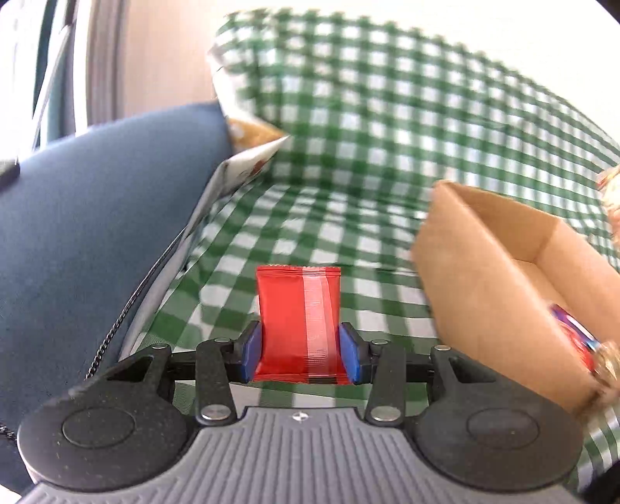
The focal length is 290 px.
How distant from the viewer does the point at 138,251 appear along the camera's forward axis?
23.9cm

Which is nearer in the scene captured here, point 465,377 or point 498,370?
point 465,377

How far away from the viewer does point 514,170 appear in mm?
548

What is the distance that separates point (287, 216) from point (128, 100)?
0.741m

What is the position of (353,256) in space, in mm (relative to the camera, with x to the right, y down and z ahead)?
(75, -5, 417)

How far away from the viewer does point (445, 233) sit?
322 millimetres

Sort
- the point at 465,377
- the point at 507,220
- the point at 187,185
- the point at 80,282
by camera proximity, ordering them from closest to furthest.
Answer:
the point at 465,377, the point at 80,282, the point at 187,185, the point at 507,220

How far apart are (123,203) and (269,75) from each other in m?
0.423

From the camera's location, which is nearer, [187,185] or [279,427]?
[279,427]

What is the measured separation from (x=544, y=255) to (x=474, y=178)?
0.823 ft

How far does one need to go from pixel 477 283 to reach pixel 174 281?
1.012 ft

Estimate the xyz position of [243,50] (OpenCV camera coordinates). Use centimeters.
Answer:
(-11.6, -41.8, 45.6)

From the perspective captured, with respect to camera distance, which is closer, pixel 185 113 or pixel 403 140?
pixel 185 113

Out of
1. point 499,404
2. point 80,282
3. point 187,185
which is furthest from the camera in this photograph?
point 187,185

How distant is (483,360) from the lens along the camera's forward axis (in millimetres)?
208

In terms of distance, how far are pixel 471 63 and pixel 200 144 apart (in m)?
0.638

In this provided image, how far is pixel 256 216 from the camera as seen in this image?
0.469m

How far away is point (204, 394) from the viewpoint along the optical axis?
2.63 inches

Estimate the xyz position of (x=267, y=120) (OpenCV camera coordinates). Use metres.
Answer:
(-0.068, -0.275, 0.522)

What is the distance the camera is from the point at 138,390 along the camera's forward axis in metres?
0.063

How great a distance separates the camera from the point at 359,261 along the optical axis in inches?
16.12

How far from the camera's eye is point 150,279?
0.893ft

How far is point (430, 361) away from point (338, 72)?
1.944 feet
